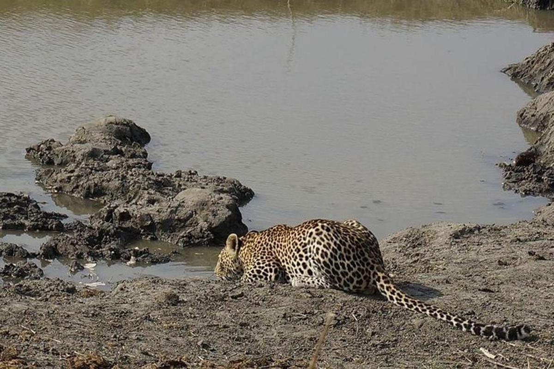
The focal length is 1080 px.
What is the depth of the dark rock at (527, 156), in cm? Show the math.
Edge pixels: (513, 165), (538, 151)
True span ≈ 37.4 cm
Span in pixels = √((538 − 513)² + (165 − 151)²) = 29 px
Distance = focal length × true span / span in pixels = 1080 × 37.4 / 29 = 1392.8 cm
